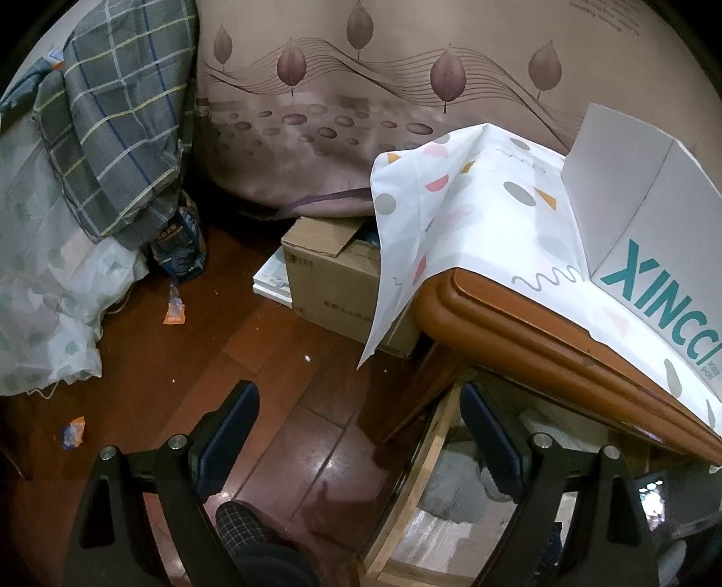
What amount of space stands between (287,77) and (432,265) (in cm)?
49.8

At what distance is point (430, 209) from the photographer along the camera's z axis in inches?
14.24

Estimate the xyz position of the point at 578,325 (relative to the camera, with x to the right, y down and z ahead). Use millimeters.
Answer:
(112, 10, 111)

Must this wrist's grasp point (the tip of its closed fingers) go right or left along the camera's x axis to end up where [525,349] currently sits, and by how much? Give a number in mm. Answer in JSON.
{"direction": "right", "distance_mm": 79}

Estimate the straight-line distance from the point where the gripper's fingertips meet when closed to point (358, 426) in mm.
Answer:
452

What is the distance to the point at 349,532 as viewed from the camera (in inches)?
15.68

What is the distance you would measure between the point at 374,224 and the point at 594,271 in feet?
1.535

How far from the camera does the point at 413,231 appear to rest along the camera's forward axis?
371mm

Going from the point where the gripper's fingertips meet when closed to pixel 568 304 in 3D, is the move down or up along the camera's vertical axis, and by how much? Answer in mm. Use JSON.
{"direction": "up", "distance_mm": 36}

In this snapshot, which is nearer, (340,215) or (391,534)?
(391,534)

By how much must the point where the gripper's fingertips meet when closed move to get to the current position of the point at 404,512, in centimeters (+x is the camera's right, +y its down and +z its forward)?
(3.7, 13.5, 5.1)

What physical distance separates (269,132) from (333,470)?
2.281 feet

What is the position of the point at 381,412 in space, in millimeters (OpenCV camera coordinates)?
(44, 220, 553)

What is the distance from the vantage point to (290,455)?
1.583 ft

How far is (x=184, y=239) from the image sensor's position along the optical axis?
0.624 m

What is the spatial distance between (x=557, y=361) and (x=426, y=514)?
0.760 feet

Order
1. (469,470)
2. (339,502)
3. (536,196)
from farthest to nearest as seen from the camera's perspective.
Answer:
(339,502), (469,470), (536,196)

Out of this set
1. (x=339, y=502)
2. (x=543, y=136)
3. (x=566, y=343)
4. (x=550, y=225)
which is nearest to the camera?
(x=566, y=343)

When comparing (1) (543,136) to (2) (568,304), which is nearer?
(2) (568,304)

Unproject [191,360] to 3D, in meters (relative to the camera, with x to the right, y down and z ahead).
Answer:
(-0.408, 0.130, 0.576)

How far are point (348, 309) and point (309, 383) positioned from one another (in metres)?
0.184

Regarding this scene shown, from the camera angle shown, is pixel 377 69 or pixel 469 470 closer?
pixel 469 470

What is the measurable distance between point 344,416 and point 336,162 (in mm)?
513

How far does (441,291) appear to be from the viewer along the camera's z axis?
128mm

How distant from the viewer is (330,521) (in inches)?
16.13

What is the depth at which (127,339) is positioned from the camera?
0.578m

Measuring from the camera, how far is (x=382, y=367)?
615mm
